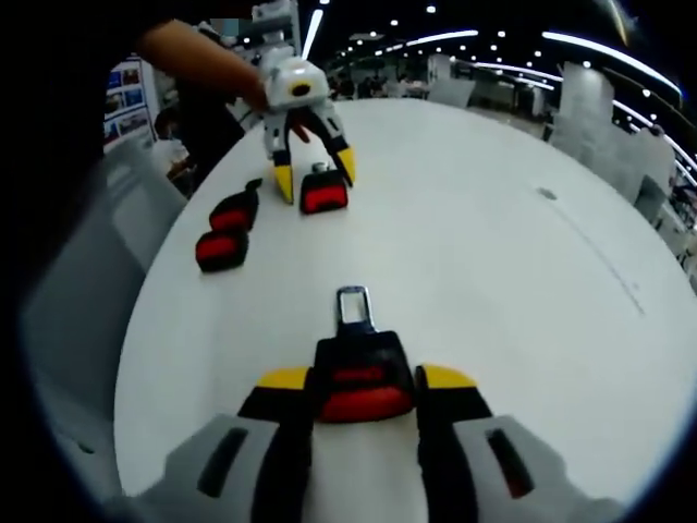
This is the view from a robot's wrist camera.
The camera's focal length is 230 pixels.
For the spot at (345, 260) and the spot at (471, 371), whose distance to the camera is larger? Tell me briefly.
=> The spot at (345, 260) is the more distant one.
Tell me the distance between the camera and the spot at (345, 220). Tell me briefly.
=> I'd estimate 23.6 cm.
Between the spot at (345, 260) and the spot at (520, 403), what's the distance? Tell me briefly.
=> The distance is about 17.5 cm.
Camera distance of the spot at (408, 330)? Tell me briefly.
=> About 14.6 cm.
